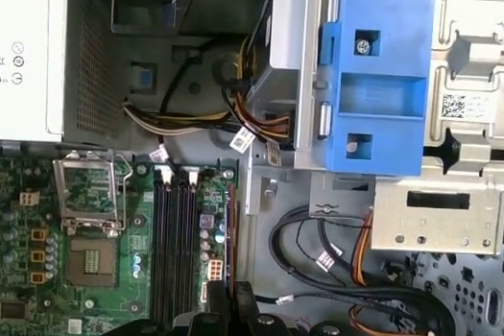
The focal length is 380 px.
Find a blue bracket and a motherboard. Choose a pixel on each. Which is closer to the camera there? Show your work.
Blue bracket: pixel (376, 48), depth ≈ 16.0 cm
Motherboard: pixel (84, 245), depth ≈ 31.7 cm
Depths: 16.0 < 31.7
Answer: blue bracket
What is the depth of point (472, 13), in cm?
16.6
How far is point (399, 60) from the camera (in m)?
0.157
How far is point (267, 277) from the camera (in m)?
0.337
